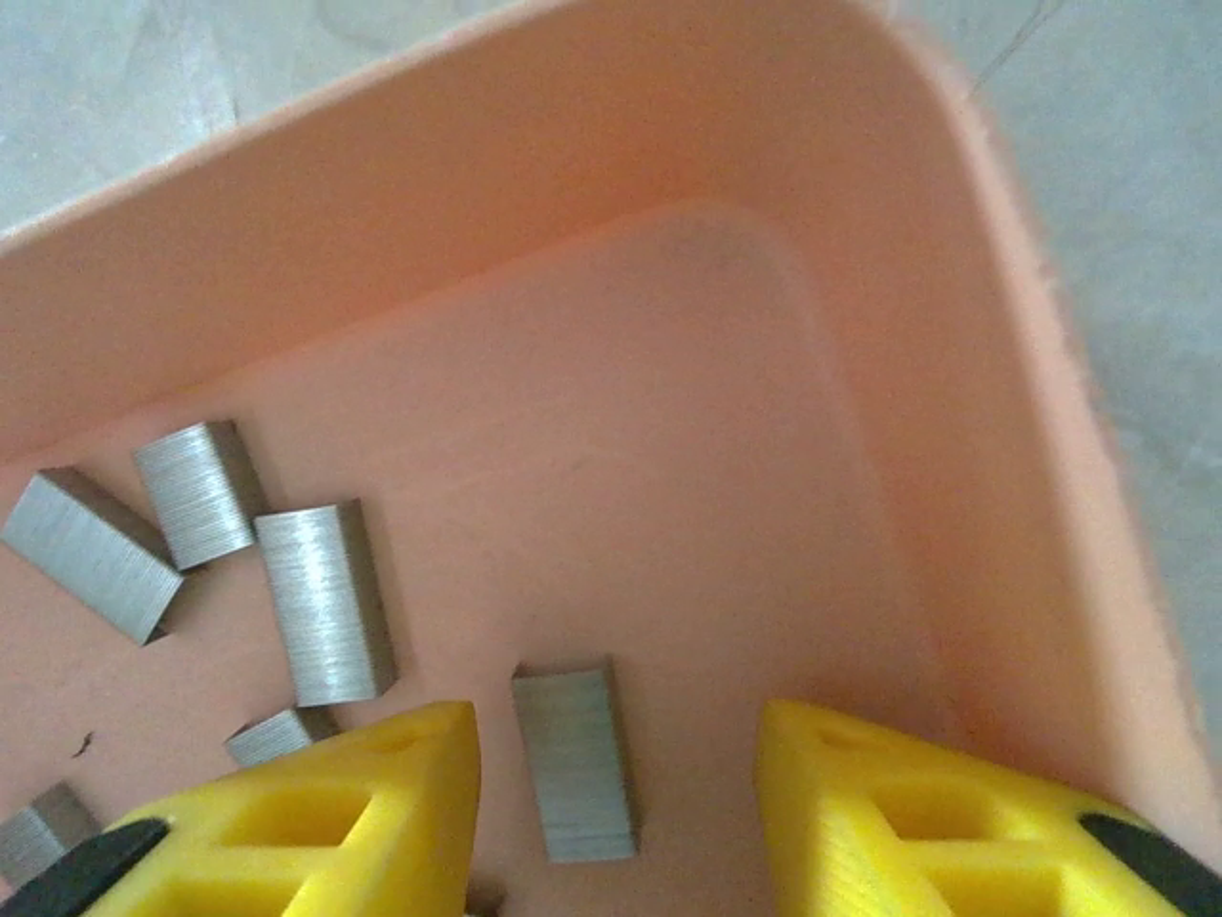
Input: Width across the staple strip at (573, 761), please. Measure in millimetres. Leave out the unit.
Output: 13
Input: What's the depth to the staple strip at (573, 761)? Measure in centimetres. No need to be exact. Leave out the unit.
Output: 10
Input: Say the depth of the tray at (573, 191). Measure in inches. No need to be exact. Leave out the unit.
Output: 3
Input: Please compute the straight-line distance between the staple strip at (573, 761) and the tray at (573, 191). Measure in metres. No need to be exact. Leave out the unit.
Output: 0.07
